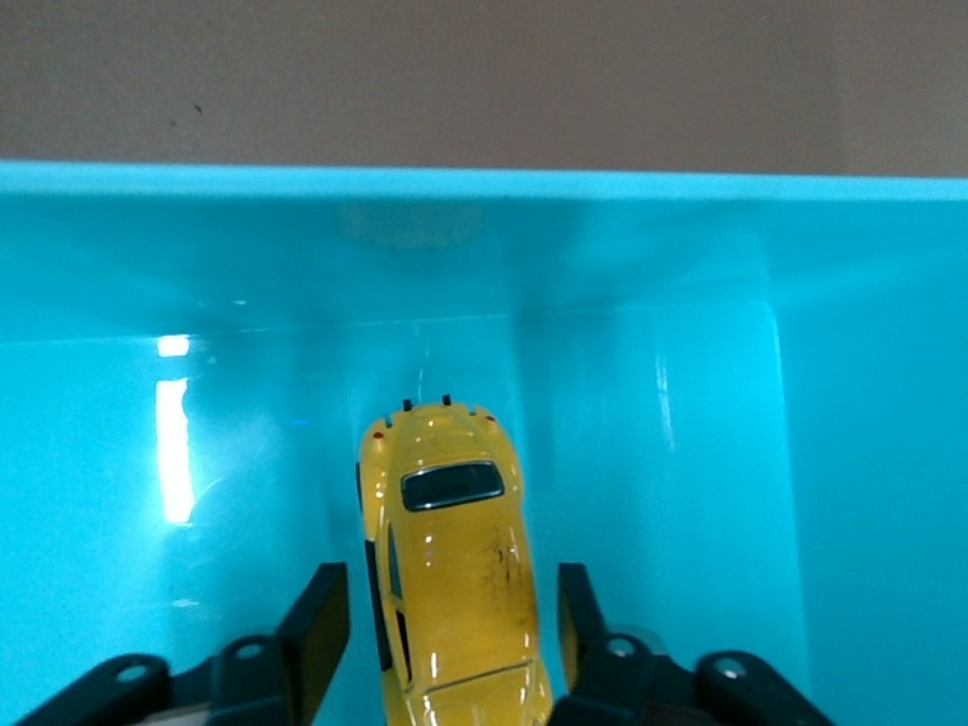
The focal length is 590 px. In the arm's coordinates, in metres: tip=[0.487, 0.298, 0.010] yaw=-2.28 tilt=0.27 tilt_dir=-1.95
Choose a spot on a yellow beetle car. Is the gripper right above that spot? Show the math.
Yellow beetle car: at (451, 567)
Spot straight below the gripper: (451, 591)
Error right in the picture ≈ -0.005 m
Error up in the picture ≈ 0.015 m
Picture right, in the arm's axes = (cos(yaw), sin(yaw)) = (cos(-2.28), sin(-2.28)) = (-0.651, -0.759)
Picture up, in the arm's axes = (-sin(yaw), cos(yaw)) = (0.759, -0.651)
Move = error right × picture right + error up × picture up = -0.005 × (-0.651, -0.759) + 0.015 × (0.759, -0.651) = (0.015, -0.006) m
Goal = tip + move = (0.487, 0.298) + (0.015, -0.006) = (0.502, 0.292) m
Distance to move = √(0.015² + (-0.006)²) = 0.016 m
Lined up (within 0.02 m)? 0.016 < 0.02, so yes
